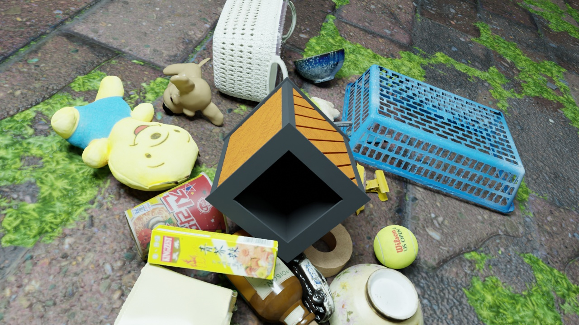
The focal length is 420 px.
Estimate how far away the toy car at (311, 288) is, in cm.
56.1
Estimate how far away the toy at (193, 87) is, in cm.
73.9
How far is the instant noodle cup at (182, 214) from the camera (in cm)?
54.8
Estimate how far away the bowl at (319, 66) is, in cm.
91.7
